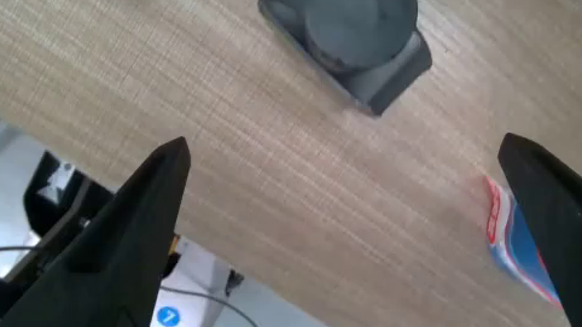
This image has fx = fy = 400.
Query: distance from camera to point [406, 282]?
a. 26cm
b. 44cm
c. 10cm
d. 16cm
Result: a. 26cm
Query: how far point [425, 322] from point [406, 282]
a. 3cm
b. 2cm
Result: a. 3cm
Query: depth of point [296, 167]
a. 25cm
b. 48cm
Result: a. 25cm
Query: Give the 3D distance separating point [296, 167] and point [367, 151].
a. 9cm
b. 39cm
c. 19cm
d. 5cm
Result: d. 5cm
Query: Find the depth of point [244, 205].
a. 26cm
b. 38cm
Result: a. 26cm
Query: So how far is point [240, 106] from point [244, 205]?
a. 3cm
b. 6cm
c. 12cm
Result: b. 6cm
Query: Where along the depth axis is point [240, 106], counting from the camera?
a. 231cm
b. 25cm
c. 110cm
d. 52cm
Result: b. 25cm
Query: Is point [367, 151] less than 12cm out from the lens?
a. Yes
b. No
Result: b. No
